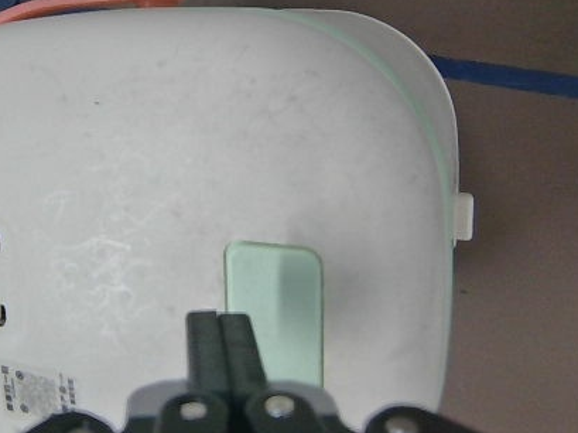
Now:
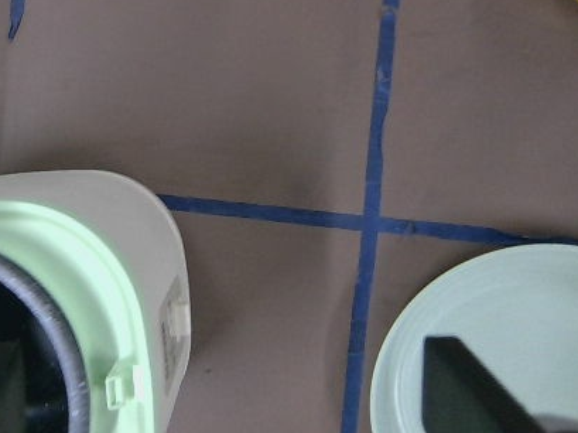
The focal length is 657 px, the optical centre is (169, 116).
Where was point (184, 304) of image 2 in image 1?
[468, 198]
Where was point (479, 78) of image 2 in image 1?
out of view
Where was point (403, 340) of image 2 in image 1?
out of view
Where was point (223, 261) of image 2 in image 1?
[506, 150]
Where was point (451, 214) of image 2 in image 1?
out of view
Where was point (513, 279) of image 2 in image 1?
out of view
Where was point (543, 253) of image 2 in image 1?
out of view
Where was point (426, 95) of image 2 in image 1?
out of view
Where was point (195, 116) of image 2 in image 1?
out of view
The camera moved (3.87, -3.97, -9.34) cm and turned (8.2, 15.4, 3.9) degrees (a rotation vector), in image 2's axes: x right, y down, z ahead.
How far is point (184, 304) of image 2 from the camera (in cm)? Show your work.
Same point in image 1: (468, 198)
Lens distortion: small
Without the rotation = (468, 198) rotated by (-8.2, -15.4, -3.9) degrees = (286, 272)
Disparity in x = 286 − 184 = 102 px
Pixels from centre = 286 − 169 = 117 px
Depth = (focal length × move right − pixels from centre × move ahead) ÷ disparity = (657 × 3.87 − 117 × (-9.34)) ÷ 102 = (2542.59 − (-1092.78)) ÷ 102 = 3635.37 ÷ 102 = 35.6 cm
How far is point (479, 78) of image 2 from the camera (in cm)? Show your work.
Same point in image 1: out of view, so can't triangulate
Depth ≈ 39.8 cm
